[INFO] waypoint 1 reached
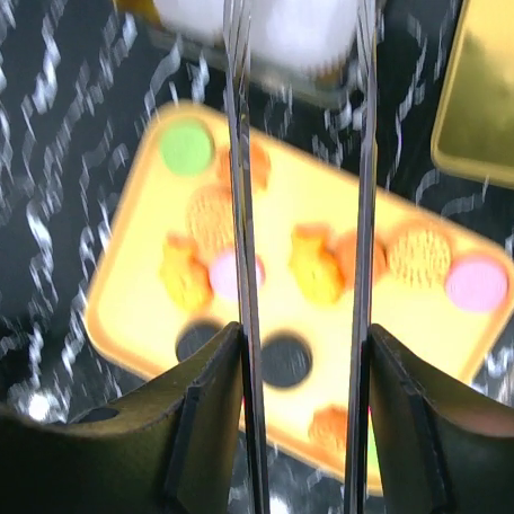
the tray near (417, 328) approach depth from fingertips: 10.9cm
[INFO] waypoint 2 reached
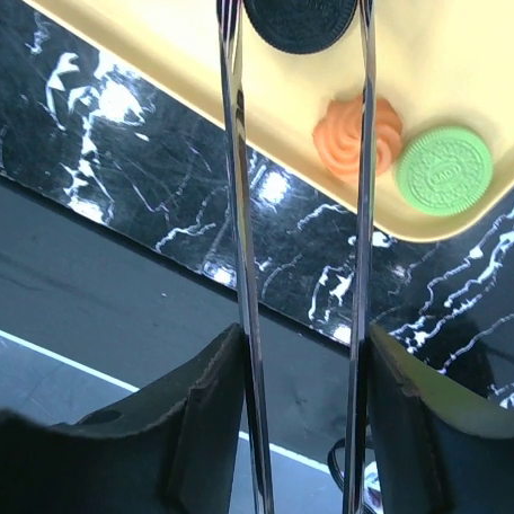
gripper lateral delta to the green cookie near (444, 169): 6.7cm to the right
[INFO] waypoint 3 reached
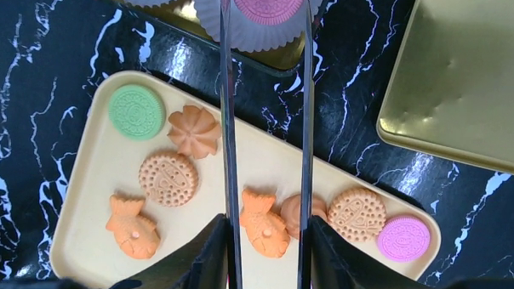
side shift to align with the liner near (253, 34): 1.0cm to the left
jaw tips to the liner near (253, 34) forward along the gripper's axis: 12.6cm
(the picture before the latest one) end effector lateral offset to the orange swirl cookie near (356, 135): 2.4cm to the right
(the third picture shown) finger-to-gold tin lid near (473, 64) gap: 20.5cm
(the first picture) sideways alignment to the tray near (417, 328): 8.7cm to the right
